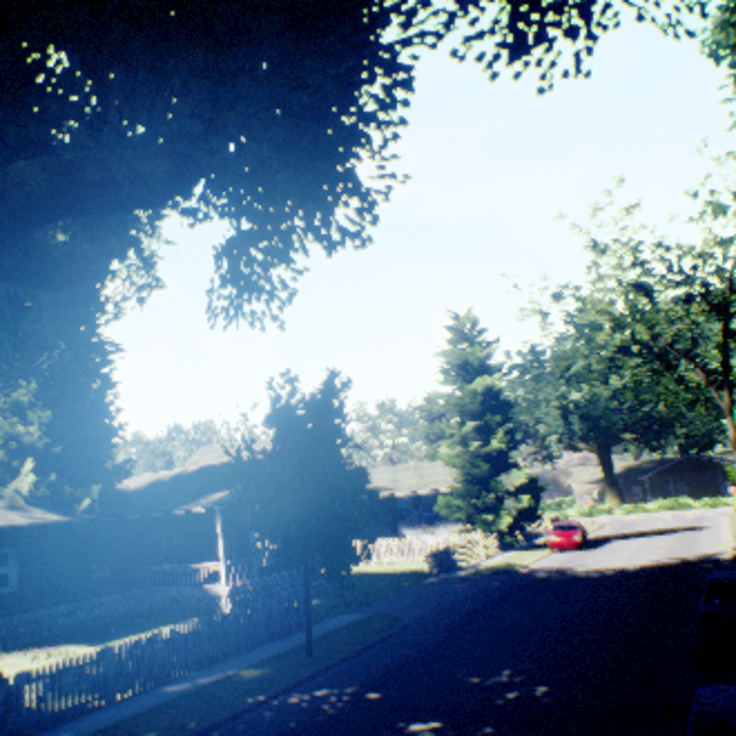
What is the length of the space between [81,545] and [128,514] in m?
2.53

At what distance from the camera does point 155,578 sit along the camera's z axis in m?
32.8

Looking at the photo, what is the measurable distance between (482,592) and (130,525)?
15.8 meters

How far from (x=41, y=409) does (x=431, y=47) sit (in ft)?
69.0

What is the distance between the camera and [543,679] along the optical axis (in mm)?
15935

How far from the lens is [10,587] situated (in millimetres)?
26595

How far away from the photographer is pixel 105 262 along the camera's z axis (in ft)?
65.2

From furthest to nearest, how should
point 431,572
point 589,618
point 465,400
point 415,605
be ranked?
point 465,400
point 431,572
point 415,605
point 589,618

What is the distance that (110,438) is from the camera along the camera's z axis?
45.8m

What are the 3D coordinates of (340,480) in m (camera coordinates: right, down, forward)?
(-0.94, 3.17, 20.13)

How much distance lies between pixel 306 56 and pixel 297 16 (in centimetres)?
597

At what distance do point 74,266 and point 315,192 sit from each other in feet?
25.5

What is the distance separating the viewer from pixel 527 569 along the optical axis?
1457 inches

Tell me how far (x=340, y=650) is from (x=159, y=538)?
55.2ft

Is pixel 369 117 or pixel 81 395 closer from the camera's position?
pixel 369 117

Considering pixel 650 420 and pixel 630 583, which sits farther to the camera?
pixel 650 420

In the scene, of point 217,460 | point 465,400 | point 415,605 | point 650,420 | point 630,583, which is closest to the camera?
point 415,605

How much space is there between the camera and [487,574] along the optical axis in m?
35.4

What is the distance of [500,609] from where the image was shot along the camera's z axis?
25.2 metres

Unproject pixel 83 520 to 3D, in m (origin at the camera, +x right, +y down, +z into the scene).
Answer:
(-11.81, 6.34, 27.73)

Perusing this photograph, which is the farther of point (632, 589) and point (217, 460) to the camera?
point (217, 460)

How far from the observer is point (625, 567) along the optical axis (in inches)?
1364

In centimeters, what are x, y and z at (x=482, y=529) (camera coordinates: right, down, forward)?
(664, 1011, 4644)
